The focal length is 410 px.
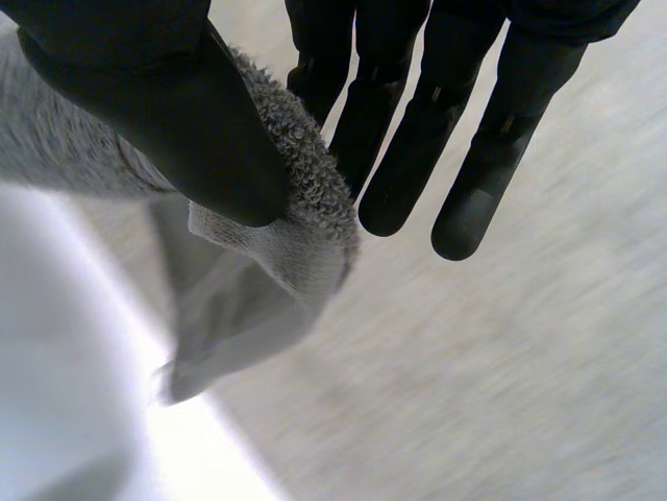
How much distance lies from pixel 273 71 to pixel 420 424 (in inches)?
22.90

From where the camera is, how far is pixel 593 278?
57.3cm

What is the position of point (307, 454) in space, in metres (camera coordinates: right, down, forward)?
(-0.032, 0.299, 0.590)

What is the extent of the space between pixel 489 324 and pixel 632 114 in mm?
369

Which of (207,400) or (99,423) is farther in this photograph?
(207,400)

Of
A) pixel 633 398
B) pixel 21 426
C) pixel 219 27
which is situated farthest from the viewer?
pixel 219 27

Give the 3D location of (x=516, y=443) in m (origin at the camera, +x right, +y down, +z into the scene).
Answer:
(0.257, 0.270, 0.561)

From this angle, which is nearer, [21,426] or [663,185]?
[21,426]

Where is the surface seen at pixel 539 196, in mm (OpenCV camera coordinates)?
(304, -73, 592)

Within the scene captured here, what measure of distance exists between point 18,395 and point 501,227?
60.9cm

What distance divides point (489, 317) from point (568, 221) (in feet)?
0.586

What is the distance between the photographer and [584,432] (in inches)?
21.75

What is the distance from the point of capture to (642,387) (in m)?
0.551

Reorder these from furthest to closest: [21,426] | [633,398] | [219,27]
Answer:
[219,27] → [633,398] → [21,426]

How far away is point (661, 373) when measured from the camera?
1.805 ft

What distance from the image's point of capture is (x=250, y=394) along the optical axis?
0.609 metres

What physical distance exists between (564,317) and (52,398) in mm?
636

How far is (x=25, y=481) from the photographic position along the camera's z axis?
0.345 metres

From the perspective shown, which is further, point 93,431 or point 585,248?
point 585,248

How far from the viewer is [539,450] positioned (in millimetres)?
556

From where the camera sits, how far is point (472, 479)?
22.13 inches

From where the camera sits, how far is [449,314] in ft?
1.933

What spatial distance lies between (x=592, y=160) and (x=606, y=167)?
0.069ft
